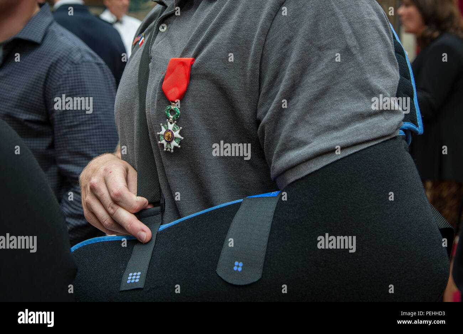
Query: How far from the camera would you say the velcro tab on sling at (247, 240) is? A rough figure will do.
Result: 0.87 m
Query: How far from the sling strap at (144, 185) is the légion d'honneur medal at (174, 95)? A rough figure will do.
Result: 0.13 m
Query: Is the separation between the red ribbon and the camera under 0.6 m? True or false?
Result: false
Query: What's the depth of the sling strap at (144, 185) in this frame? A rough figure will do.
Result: 0.97 m
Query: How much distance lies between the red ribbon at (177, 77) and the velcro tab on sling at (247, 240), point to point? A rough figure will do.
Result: 0.23 m
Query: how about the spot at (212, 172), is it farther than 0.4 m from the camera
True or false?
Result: true
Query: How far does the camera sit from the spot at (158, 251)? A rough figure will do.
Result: 0.92 m
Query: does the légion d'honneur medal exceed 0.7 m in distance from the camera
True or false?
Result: true
